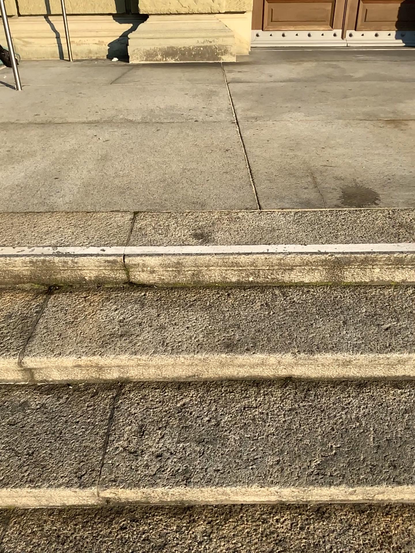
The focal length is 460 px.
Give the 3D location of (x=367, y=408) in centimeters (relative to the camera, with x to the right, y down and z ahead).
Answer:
(44, 38, 127)

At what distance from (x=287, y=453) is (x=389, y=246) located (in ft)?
2.42

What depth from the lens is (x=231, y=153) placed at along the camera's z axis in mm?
2330

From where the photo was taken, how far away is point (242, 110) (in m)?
3.18

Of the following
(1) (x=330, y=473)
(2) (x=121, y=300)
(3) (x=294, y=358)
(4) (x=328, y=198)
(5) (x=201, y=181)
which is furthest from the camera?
(5) (x=201, y=181)

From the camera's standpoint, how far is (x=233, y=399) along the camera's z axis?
131 centimetres

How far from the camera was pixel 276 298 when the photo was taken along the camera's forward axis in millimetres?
1490

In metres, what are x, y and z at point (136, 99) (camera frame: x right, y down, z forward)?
(-0.55, -1.33, 3.57)

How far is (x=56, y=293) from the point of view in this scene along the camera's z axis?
1.52 meters

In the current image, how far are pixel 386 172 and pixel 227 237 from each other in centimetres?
96

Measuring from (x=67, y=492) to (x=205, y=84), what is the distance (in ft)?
12.3

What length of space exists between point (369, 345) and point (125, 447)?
2.36 ft

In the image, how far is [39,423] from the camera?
124 cm

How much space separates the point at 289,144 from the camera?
2.45 meters

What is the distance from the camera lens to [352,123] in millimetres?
2836

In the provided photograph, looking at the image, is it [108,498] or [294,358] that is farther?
[294,358]

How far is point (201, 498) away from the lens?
117 cm

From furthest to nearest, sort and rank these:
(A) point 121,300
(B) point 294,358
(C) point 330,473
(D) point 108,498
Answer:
(A) point 121,300
(B) point 294,358
(D) point 108,498
(C) point 330,473

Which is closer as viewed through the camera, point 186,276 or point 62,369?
point 62,369

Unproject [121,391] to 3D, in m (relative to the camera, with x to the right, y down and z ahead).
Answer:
(-0.25, 0.35, 1.34)

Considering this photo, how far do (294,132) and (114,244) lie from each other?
160 cm

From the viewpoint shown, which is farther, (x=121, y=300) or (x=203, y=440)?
(x=121, y=300)

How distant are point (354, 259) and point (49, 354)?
0.99 m
